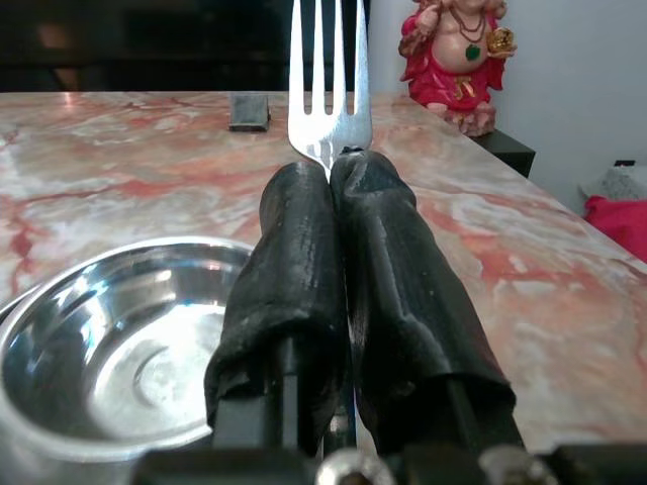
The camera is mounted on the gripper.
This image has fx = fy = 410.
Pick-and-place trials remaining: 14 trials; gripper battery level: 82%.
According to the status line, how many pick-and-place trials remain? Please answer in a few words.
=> 14 trials
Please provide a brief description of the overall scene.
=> Two black-covered gripper fingers extend forward over a glossy, marble-patterned surface, with a fork held between them. A shiny metal bowl sits to the left, and a small dark block lies farther back. In the background, a figurine in red clothing stands near a pale wall.
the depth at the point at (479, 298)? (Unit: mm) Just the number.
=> 302
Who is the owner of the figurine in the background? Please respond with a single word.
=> Unknown
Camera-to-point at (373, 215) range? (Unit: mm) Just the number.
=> 74
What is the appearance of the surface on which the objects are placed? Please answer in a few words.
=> A glossy, marble-patterned surface in pinkish tones
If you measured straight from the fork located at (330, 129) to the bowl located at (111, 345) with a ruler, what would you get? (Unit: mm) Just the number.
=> 193
